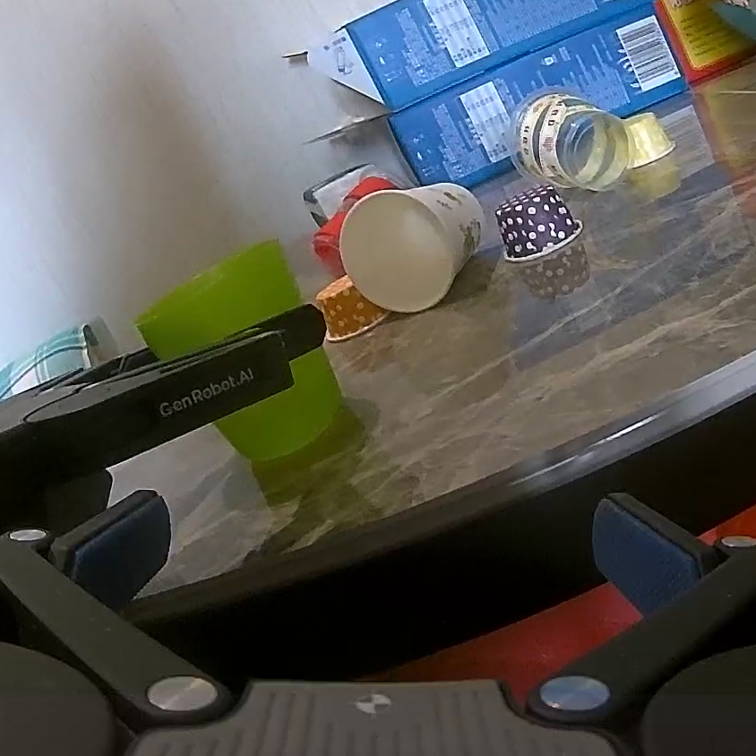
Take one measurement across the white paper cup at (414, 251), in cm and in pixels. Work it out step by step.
True span ≈ 6.7 cm
Endpoints: (407, 191), (421, 310)
Span in the image = √((421 - 407)² + (310 - 191)²) = 120 px
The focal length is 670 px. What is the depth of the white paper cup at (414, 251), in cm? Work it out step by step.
Depth = focal length · true span / span in the image = 670 · 6.7 / 120 = 37.4 cm
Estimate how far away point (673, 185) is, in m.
0.358
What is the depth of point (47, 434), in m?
0.171
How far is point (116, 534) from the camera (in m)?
0.107
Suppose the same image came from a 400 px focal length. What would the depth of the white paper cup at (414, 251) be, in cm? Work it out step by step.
Depth = focal length · true span / span in the image = 400 · 6.7 / 120 = 22.3 cm
